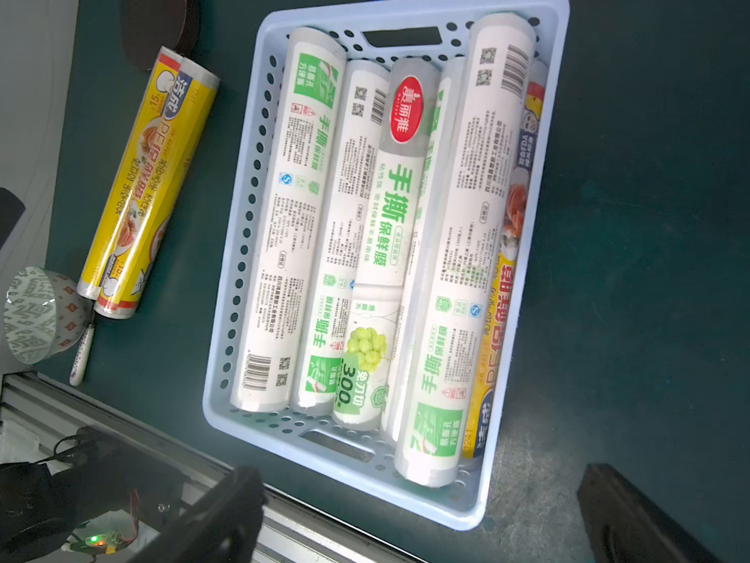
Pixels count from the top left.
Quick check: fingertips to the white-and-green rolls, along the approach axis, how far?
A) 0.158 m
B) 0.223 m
B) 0.223 m
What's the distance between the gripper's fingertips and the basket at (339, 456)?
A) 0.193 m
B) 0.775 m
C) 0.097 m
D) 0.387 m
A) 0.193 m
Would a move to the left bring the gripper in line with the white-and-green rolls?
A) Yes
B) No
A) Yes
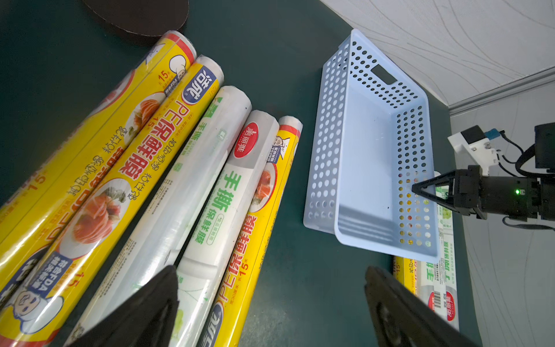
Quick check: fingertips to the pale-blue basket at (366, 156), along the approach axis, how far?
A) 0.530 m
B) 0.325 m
B) 0.325 m
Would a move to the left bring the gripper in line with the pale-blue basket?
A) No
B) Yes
A) No
